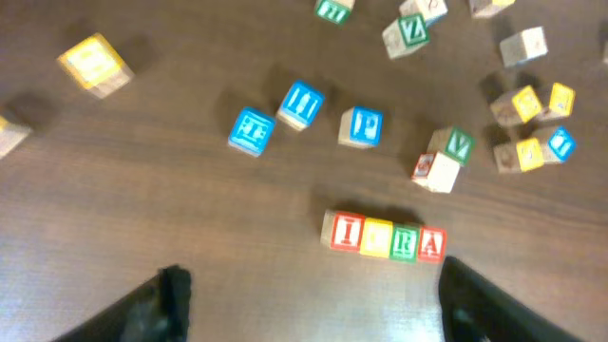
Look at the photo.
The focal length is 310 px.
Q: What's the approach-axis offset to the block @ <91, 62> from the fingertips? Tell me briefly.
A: Approx. 178 millimetres.
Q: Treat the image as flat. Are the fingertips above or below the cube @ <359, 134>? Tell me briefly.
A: The fingertips appear below the cube @ <359, 134> in the image.
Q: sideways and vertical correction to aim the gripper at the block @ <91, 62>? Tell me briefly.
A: 164 millimetres to the left and 44 millimetres up.
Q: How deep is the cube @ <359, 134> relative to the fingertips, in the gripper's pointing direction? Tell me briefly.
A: Around 205 millimetres forward.
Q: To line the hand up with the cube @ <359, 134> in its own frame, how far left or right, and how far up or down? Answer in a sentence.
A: Go 52 millimetres to the right and 24 millimetres down.
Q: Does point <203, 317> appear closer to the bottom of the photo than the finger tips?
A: Yes.
